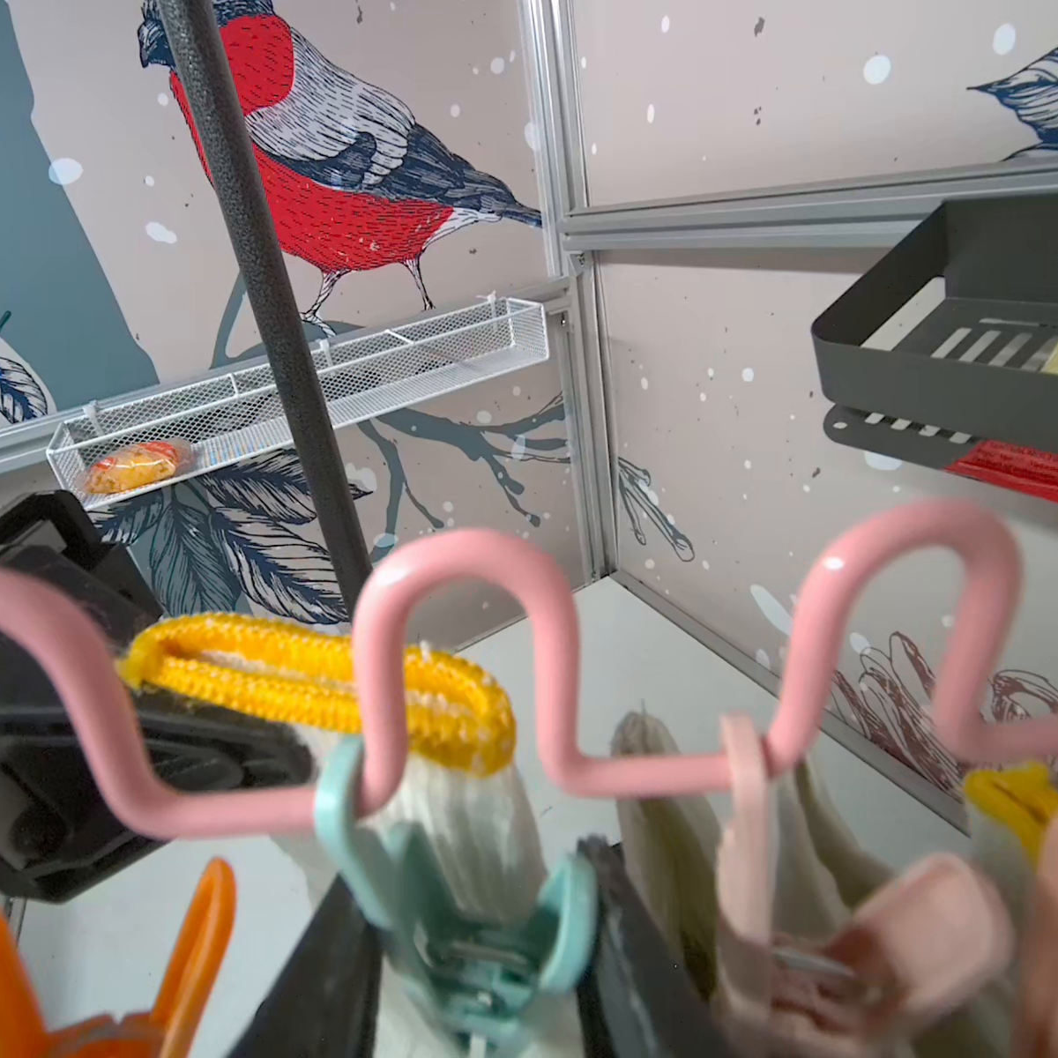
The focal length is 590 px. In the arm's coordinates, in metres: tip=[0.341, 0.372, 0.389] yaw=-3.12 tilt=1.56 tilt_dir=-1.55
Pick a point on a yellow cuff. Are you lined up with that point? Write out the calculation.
Yellow cuff: pixel (321, 689)
Going straight down, the gripper lands at: (478, 861)
Offset right in the picture ≈ -0.024 m
Offset up in the picture ≈ 0.015 m
Picture right, in the arm's axes = (cos(yaw), sin(yaw)) = (cos(-3.12), sin(-3.12)) = (-1.000, -0.022)
Picture up, in the arm's axes = (-sin(yaw), cos(yaw)) = (0.022, -1.000)
Move = offset right · picture right + offset up · picture up = -0.024 · (-1.000, -0.022) + 0.015 · (0.022, -1.000) = (0.024, -0.014) m
New position = tip + move = (0.341, 0.372) + (0.024, -0.014) = (0.365, 0.358) m
Distance to move = √(0.024² + (-0.014)²) = 0.028 m
Lined up (within 0.02 m)? 0.028 ≥ 0.02, so no
